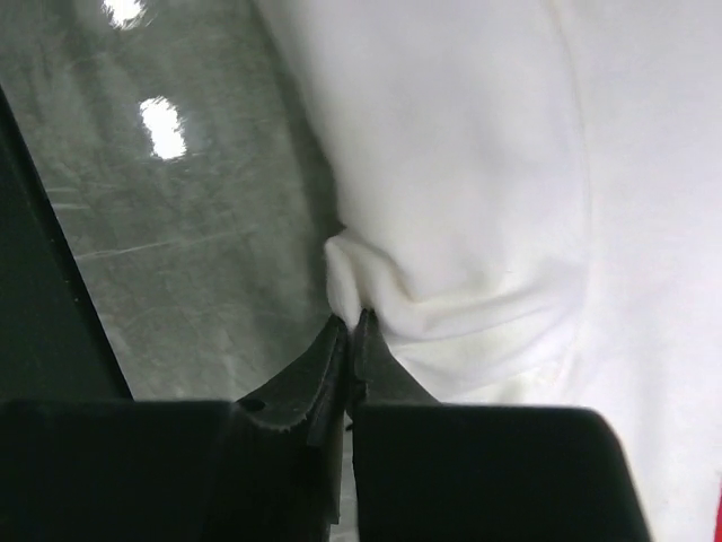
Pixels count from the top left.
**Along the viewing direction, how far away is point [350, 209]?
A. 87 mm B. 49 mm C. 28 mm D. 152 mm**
D

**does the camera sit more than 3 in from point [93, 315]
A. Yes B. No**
A

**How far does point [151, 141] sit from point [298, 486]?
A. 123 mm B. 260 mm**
A

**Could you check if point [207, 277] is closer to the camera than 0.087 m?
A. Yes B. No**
B

